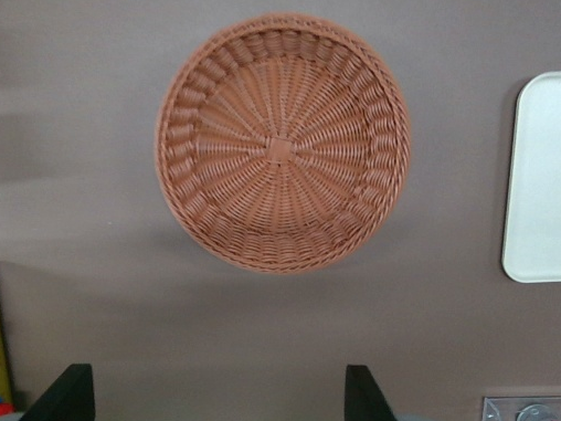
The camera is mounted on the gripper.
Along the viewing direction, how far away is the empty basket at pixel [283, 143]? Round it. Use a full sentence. The estimated depth of the empty basket at pixel [283, 143] from the camera is 54 cm.
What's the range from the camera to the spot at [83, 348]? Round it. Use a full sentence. In camera coordinates, the spot at [83, 348] has a depth of 59 cm.
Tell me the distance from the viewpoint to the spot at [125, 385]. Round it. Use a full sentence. Relative to the camera, the spot at [125, 385] sits at a depth of 60 cm.
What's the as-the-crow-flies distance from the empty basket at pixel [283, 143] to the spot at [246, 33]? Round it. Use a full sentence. The 3D distance between the empty basket at pixel [283, 143] and the spot at [246, 33] comes to 13 cm.
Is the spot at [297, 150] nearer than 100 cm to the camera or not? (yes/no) yes
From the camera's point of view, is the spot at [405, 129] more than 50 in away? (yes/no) no
